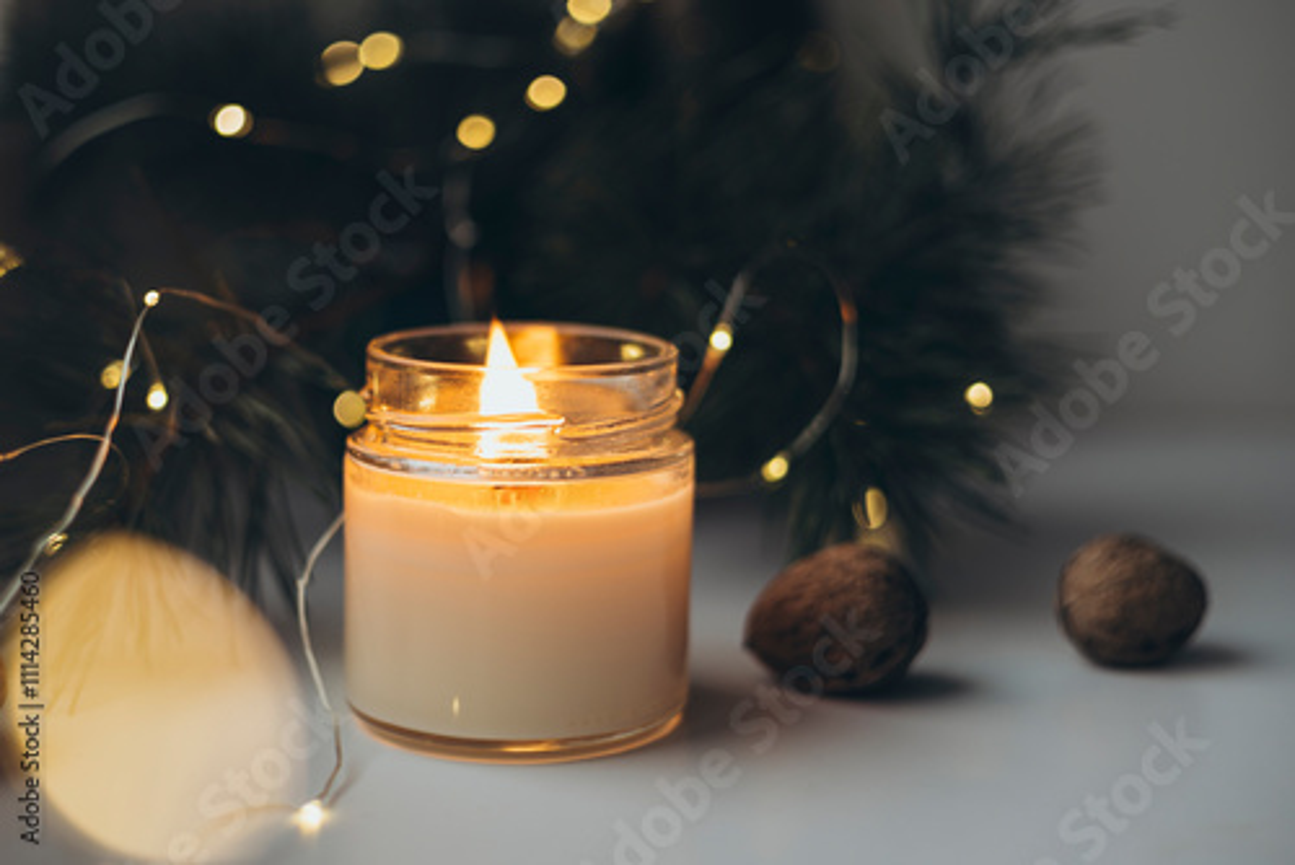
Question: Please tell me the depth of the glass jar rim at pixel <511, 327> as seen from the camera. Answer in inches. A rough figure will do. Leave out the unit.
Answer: 20

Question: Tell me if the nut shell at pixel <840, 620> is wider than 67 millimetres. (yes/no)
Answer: No.

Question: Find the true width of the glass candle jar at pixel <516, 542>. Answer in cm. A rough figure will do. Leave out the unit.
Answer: 7

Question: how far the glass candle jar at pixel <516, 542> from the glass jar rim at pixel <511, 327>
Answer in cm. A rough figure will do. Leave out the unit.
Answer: 7

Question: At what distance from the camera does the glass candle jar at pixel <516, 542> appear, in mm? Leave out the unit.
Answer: 466

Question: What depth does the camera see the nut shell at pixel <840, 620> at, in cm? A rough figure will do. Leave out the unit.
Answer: 50

